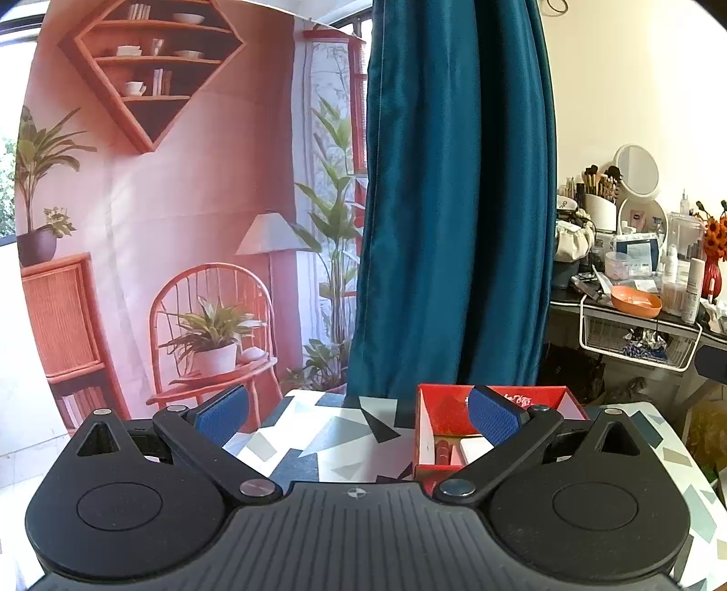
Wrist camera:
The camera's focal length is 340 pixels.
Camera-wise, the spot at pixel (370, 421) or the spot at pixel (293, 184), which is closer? spot at pixel (370, 421)
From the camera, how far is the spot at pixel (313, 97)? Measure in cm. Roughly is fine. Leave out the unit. 100
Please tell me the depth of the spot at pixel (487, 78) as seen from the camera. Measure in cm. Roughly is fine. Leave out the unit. 54
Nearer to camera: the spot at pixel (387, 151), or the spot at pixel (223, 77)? spot at pixel (387, 151)
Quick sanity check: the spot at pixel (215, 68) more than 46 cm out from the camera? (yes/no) Yes.
